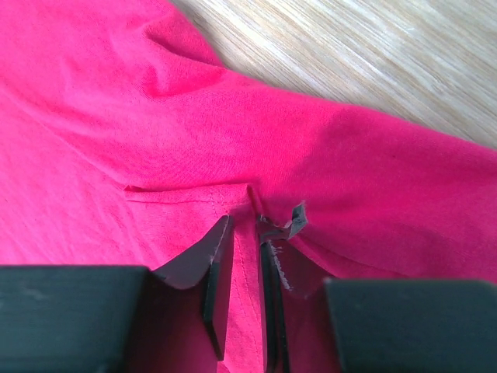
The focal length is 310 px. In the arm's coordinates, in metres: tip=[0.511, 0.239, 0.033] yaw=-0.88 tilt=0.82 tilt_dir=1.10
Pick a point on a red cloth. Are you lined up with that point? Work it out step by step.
Red cloth: pixel (118, 99)
Going straight down, the gripper lands at: (244, 222)
Gap right in the picture ≈ -0.075 m
Gap up in the picture ≈ 0.062 m
Picture right, in the arm's axes = (cos(yaw), sin(yaw)) = (cos(-0.88), sin(-0.88)) = (0.637, -0.771)
Picture up, in the arm's axes = (-sin(yaw), cos(yaw)) = (0.771, 0.637)
Move = gap right × picture right + gap up × picture up = -0.075 × (0.637, -0.771) + 0.062 × (0.771, 0.637) = (0.000, 0.097) m
Goal = tip + move = (0.511, 0.239) + (0.000, 0.097) = (0.511, 0.336) m
Length of the move = √(0.000² + 0.097²) = 0.097 m
Lined up (within 0.02 m)? 0.097 ≥ 0.02, so no
